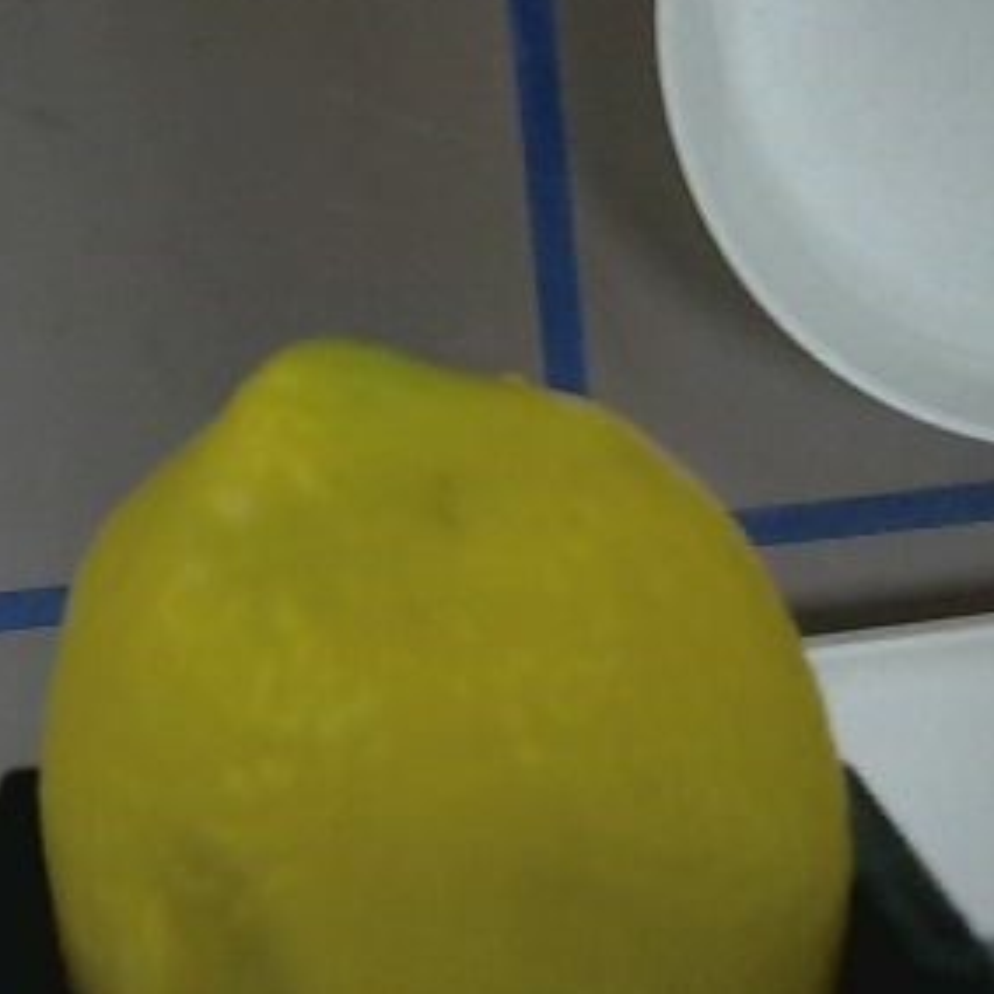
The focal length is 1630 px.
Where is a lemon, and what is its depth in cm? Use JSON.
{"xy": [442, 771], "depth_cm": 10.2}
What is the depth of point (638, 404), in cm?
37.8
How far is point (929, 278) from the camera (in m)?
0.367
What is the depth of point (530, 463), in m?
0.114
